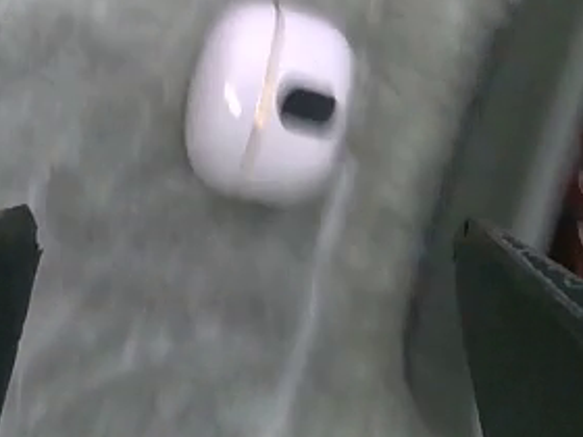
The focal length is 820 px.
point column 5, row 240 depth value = 13 cm
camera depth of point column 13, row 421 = 22 cm
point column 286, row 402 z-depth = 26 cm
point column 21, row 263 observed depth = 14 cm
